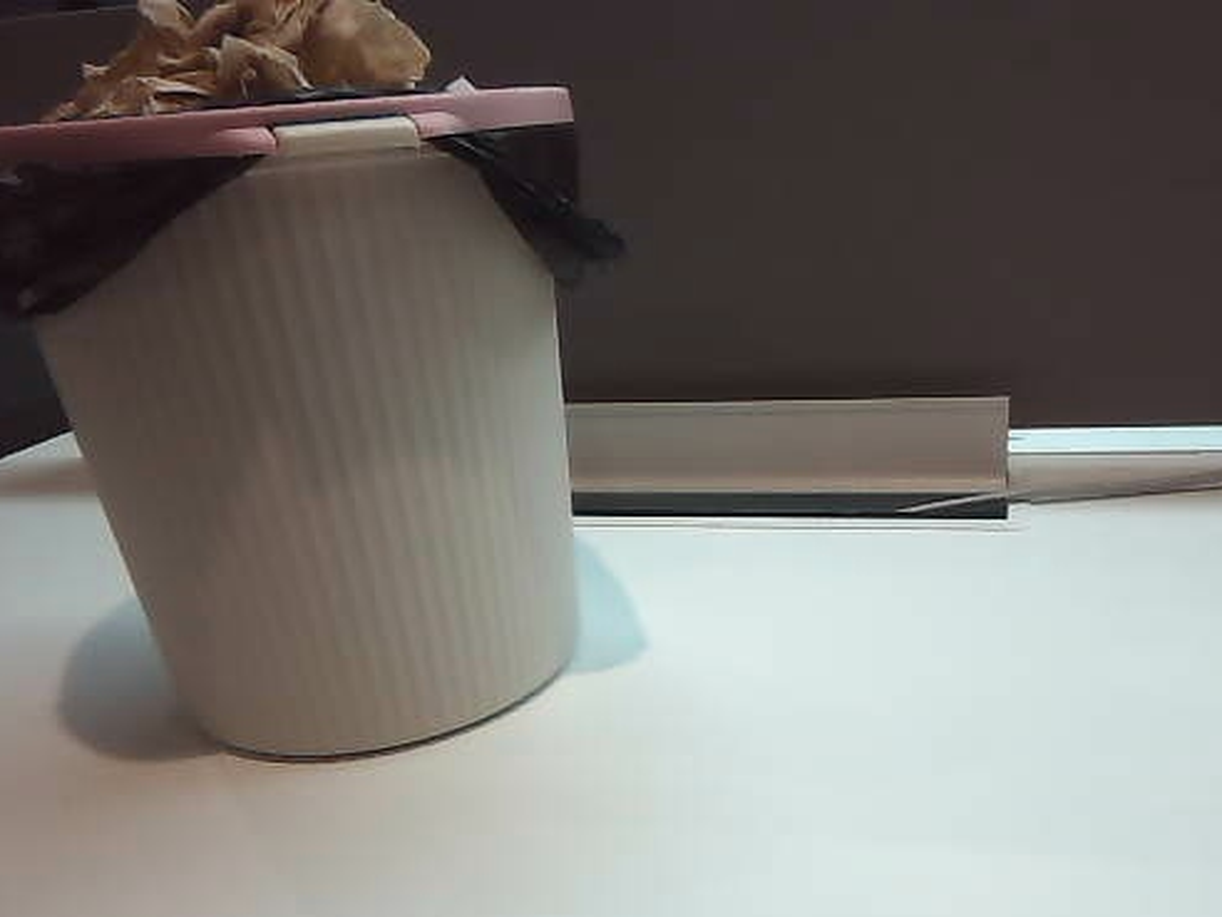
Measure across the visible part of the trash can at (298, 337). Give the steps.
Physical size ≈ 25.6 cm
Opposite edges: (280, 107), (331, 754)
Size in the image = √((331 − 280)² + (754 − 107)²) = 649 px
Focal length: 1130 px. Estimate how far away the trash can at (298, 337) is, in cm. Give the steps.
Distance from the camera = focal length × physical size ÷ size in the image = 1130 × 25.6 ÷ 649 = 44.6 cm
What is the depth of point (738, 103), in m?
0.743
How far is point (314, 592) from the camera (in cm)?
45.2
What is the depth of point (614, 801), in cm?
44.7
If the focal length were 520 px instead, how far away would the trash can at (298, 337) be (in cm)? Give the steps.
Distance from the camera = focal length × physical size ÷ size in the image = 520 × 25.6 ÷ 649 = 20.5 cm
